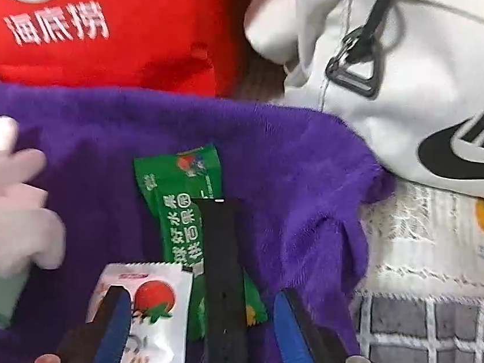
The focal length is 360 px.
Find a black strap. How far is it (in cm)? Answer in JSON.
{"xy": [225, 303], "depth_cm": 17.3}
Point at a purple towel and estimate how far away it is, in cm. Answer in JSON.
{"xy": [110, 135], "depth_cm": 25.6}
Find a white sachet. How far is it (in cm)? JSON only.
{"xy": [155, 320], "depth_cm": 16.6}
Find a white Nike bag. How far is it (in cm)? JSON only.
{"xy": [454, 42], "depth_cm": 13.2}
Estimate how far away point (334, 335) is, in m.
0.09
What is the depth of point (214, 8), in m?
0.20
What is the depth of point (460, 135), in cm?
15.8
